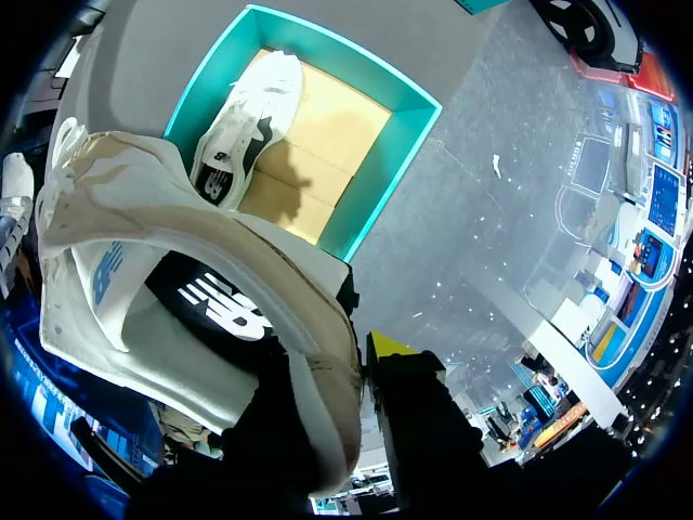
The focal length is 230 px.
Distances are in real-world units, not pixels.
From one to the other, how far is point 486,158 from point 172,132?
1.72 meters

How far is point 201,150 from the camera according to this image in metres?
0.24

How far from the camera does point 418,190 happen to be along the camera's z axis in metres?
1.35

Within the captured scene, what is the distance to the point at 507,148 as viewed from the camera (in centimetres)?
133.6

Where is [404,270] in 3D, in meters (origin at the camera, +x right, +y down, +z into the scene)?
(0.375, 0.149, 1.609)

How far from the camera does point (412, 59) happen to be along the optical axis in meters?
0.32

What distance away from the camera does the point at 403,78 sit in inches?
8.92

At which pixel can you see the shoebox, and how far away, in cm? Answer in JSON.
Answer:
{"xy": [381, 163], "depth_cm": 32.9}

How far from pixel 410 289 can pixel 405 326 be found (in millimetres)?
425

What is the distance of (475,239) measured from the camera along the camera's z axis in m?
1.66

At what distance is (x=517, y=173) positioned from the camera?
1.45 metres

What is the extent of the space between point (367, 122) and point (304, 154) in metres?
0.12

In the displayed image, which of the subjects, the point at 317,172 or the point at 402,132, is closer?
the point at 402,132

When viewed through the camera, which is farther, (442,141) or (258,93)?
(442,141)

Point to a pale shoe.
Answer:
(164, 314)

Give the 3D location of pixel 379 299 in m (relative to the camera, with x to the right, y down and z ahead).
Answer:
(0.207, 0.375, 1.685)

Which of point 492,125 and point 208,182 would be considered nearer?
point 208,182

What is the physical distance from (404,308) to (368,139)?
1.62 m

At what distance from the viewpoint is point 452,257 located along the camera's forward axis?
1671mm
